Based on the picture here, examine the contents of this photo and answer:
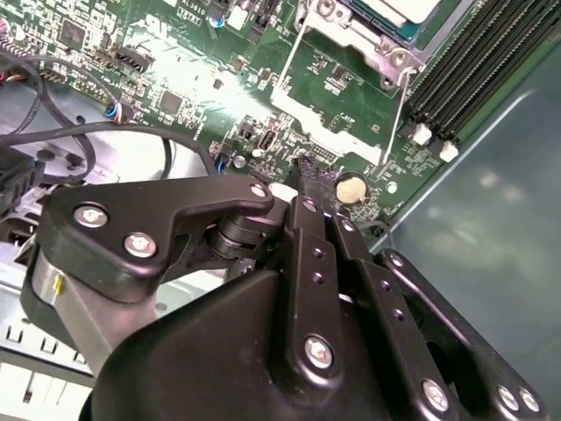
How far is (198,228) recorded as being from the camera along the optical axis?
0.098 m

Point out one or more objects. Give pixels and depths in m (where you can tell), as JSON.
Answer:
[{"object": "cpu cover", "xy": [359, 39], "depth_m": 0.174}, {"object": "thin wire lever", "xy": [401, 105]}]

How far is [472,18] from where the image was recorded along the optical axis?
0.568 ft

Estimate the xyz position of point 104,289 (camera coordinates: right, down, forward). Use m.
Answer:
(-0.034, 0.016, 0.067)

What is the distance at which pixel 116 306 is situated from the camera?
68mm

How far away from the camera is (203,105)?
0.202 m

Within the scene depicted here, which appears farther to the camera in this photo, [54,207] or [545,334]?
[545,334]

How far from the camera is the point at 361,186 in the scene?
0.225 meters

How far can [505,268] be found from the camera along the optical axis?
15.2 cm

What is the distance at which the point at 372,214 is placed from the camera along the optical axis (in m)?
0.243

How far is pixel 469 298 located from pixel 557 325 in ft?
0.128

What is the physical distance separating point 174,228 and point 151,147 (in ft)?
0.551

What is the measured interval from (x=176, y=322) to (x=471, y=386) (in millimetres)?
73

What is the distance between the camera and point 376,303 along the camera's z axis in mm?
85

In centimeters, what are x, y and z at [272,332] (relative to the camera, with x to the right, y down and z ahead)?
(-0.1, 2.5, 7.0)

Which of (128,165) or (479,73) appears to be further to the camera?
(128,165)

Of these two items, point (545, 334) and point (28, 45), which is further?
point (28, 45)

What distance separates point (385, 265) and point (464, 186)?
113 mm
